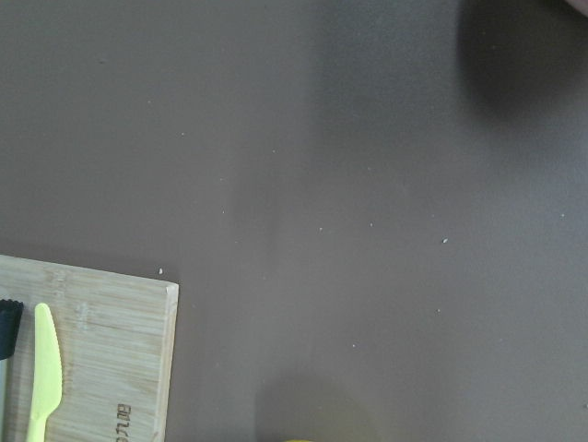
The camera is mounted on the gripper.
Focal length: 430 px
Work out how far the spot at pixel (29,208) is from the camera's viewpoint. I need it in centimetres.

32.8

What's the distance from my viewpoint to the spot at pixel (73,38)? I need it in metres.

0.320

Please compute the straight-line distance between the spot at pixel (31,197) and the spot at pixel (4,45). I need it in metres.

0.123

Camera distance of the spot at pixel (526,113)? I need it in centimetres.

25.7

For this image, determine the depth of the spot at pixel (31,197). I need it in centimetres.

32.8

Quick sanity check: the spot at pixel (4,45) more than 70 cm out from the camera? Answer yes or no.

No.

